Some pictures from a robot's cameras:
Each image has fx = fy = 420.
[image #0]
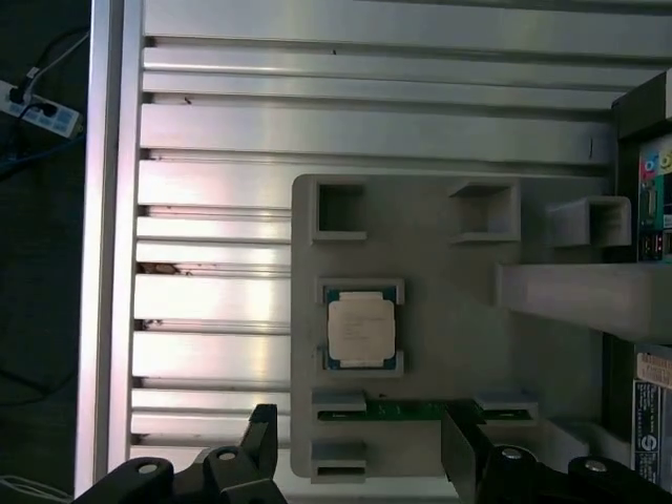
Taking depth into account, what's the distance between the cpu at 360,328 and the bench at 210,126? 172 mm
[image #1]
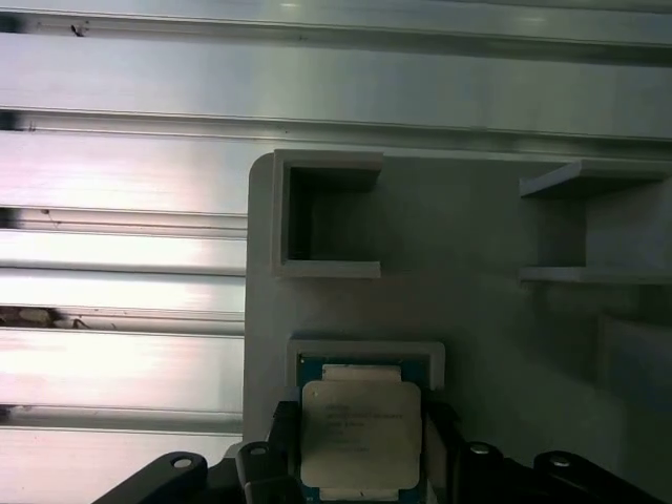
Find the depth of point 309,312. 161 mm
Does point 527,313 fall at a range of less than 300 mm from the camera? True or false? true
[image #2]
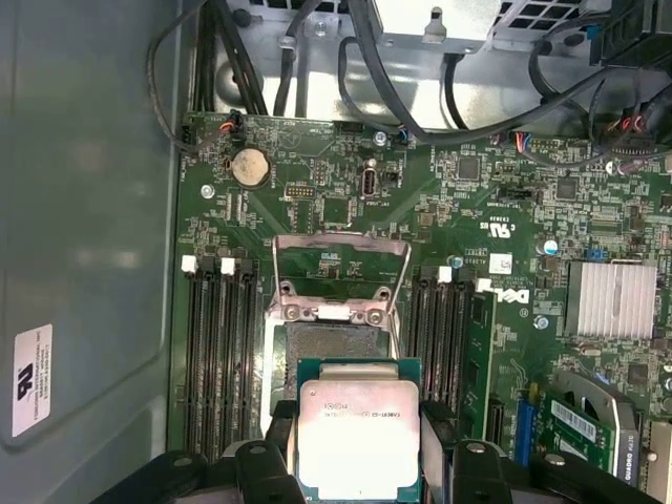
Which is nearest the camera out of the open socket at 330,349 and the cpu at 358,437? the cpu
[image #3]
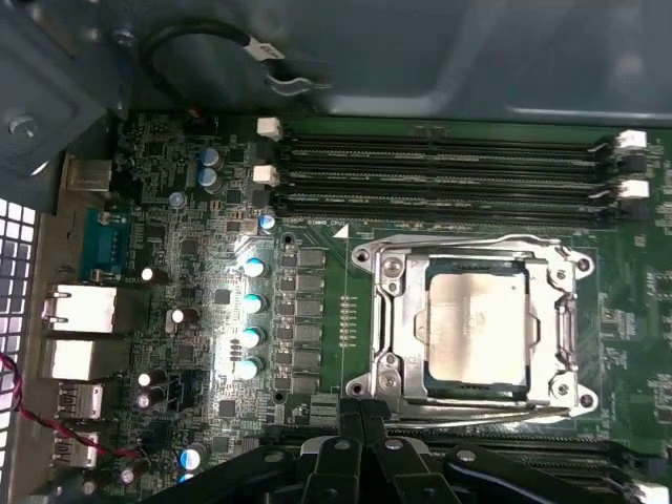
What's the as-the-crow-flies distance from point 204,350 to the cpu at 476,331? 114 mm
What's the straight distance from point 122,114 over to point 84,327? 79 mm
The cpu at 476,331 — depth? 169 mm
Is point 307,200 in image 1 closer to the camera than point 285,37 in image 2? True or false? true
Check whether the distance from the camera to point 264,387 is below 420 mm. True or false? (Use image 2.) true
